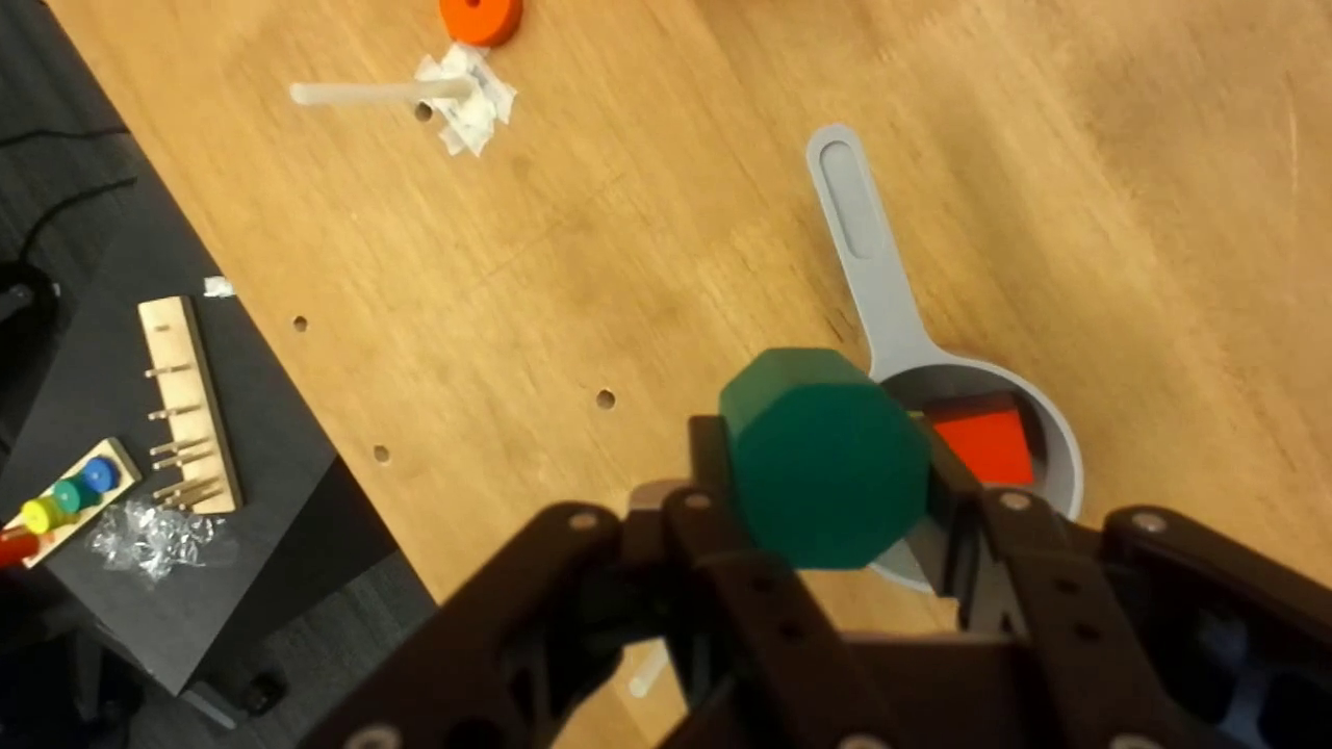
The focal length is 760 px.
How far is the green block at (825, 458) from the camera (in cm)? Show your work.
Physical size ≈ 3.8 cm
Opposite edges: (731, 458), (930, 458)
Size in pixels = 930 - 731 = 199 px
Depth = focal length · physical size / size in pixels = 760 · 3.8 / 199 = 14.5 cm
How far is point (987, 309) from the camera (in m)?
0.30
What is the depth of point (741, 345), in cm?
33.6
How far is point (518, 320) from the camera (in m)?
0.36
